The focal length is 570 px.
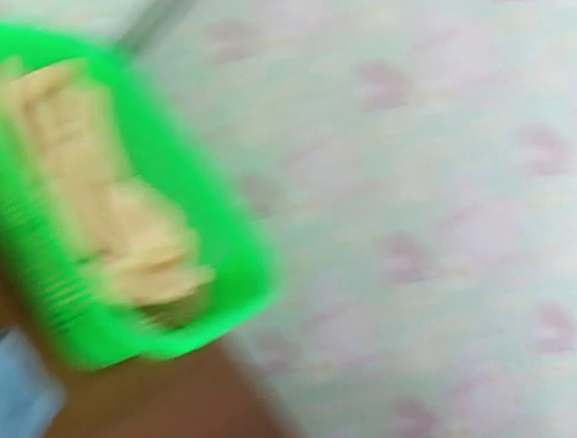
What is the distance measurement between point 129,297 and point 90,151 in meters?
0.16

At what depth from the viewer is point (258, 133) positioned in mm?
646

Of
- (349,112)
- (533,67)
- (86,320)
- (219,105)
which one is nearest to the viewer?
(86,320)

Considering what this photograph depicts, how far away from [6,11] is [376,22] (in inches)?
15.06

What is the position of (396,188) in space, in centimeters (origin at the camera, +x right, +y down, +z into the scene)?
(11.6, -3.4, 60.0)

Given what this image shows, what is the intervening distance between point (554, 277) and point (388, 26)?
319 mm

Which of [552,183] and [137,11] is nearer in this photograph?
[552,183]

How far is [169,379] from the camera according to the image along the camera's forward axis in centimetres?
49.7

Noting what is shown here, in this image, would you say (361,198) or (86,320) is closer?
(86,320)

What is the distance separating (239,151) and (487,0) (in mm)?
334

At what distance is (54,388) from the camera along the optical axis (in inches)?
15.37

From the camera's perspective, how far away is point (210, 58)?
65.4 centimetres

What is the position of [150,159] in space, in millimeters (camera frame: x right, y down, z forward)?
(-147, -66, 598)

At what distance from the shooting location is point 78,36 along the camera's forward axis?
23.08 inches

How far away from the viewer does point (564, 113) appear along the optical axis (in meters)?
0.53

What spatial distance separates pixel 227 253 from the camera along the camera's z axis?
1.874 feet

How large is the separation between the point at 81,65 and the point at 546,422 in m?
0.66

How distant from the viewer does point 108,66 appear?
1.980ft

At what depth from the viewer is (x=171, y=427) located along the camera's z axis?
45.8 cm

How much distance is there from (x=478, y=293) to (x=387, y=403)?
0.556 feet

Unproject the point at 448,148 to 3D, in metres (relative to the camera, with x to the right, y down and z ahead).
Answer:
(0.169, -0.077, 0.576)

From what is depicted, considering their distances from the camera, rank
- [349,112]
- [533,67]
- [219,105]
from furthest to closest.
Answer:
[219,105] → [349,112] → [533,67]

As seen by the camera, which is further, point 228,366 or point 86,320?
point 228,366
